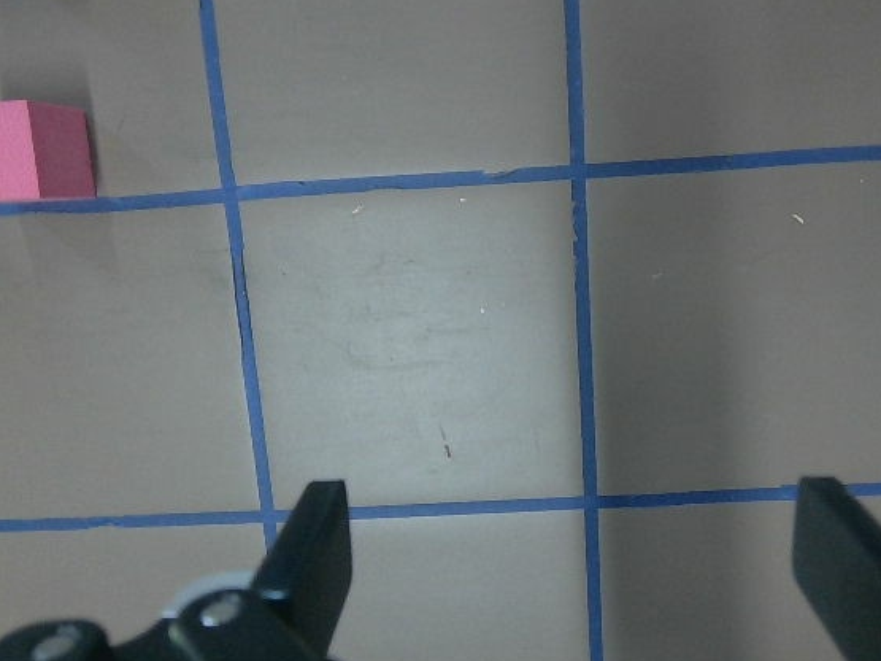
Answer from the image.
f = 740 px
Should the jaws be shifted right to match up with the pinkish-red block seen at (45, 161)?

no

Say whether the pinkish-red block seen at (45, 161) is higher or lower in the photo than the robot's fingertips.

higher

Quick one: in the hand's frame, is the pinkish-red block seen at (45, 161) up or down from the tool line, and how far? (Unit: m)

0.067 m up

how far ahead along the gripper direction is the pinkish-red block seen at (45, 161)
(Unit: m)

approx. 0.316 m

